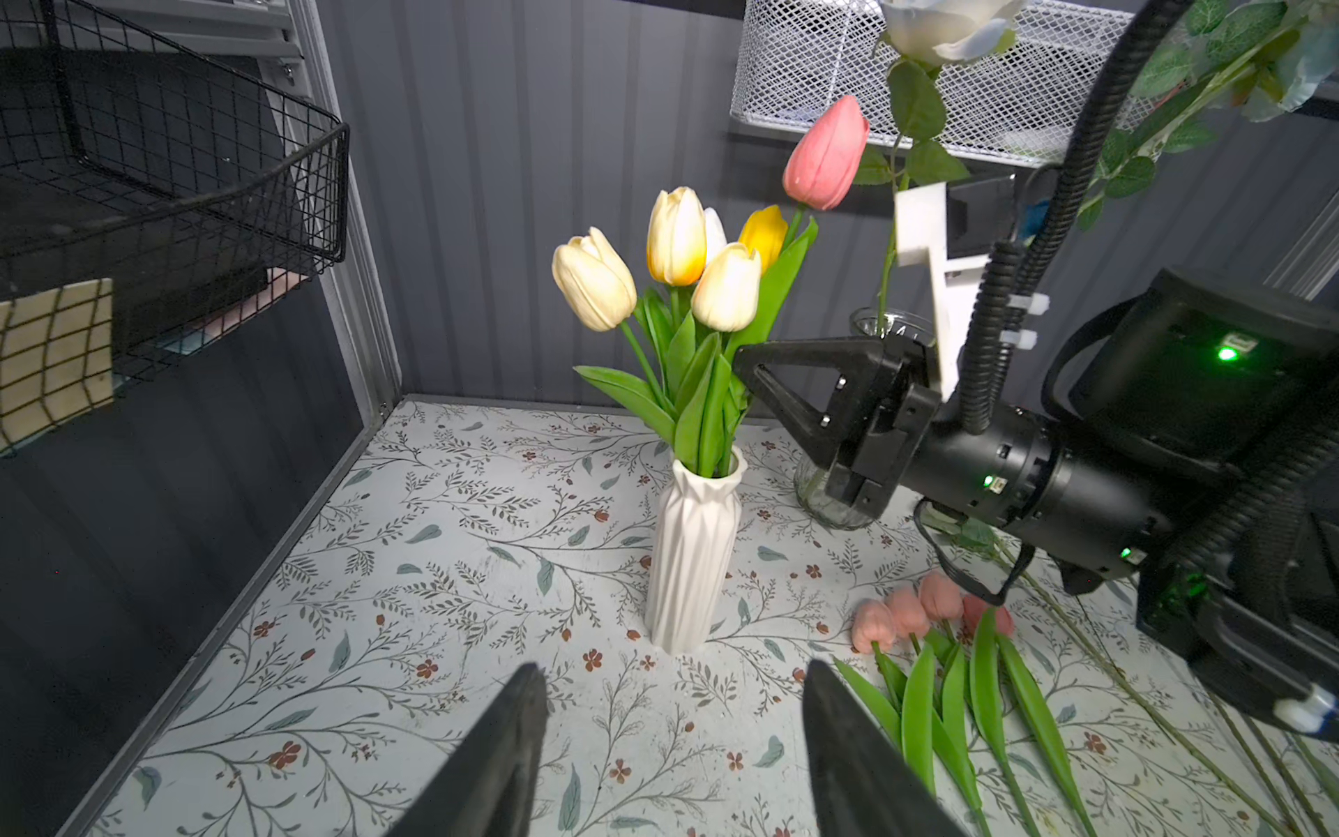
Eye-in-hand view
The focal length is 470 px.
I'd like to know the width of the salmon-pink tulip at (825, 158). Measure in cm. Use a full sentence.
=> A grasp on the salmon-pink tulip at (825, 158) requires a jaw opening of about 3 cm.
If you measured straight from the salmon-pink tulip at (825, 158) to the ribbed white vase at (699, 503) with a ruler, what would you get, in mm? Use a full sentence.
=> The estimated distance from the ribbed white vase at (699, 503) to the salmon-pink tulip at (825, 158) is 199 mm.
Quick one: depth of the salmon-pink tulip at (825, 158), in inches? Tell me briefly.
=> The salmon-pink tulip at (825, 158) sits 9 in from the camera.
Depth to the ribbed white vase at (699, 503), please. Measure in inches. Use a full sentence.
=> The ribbed white vase at (699, 503) appears at a camera distance of 12 in.
